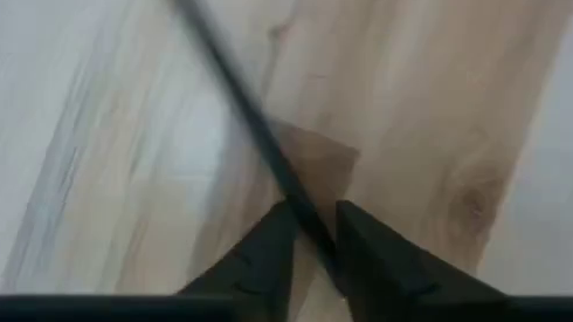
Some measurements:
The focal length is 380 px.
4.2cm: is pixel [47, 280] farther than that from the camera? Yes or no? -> yes
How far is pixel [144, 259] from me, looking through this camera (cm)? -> 10.4cm
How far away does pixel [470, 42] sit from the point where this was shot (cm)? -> 9.8cm
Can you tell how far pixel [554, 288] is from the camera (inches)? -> 4.0in
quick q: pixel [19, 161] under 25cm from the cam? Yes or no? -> yes
